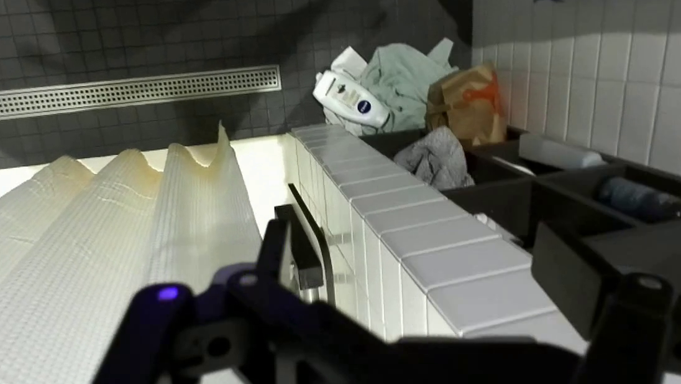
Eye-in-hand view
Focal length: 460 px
Let me know the depth of the spot at pixel x=491, y=135. In cm, please. Answer: ~129 centimetres.
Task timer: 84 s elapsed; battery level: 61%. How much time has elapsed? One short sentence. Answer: The timer shows 84 s elapsed.
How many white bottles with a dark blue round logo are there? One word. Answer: One
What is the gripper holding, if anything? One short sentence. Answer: The gripper doesn't appear to be holding anything.
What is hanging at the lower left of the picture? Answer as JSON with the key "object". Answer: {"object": "shower curtain"}
